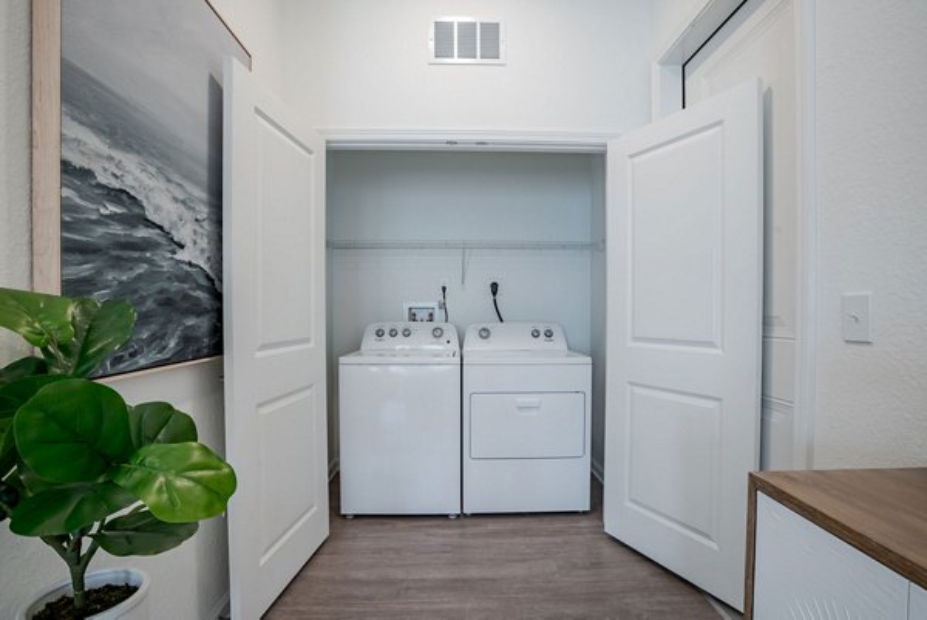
### Measure the laundry closet at [465, 245] to the white door panel at [683, 336], straight line.
About 5.1 ft.

### I'm checking: the white door panel at [683, 336] further than 4 ft from the camera? Write 1 for yes and 0 for no.
1

### Find the depth of the laundry closet at [465, 245].
About 10.1 ft.

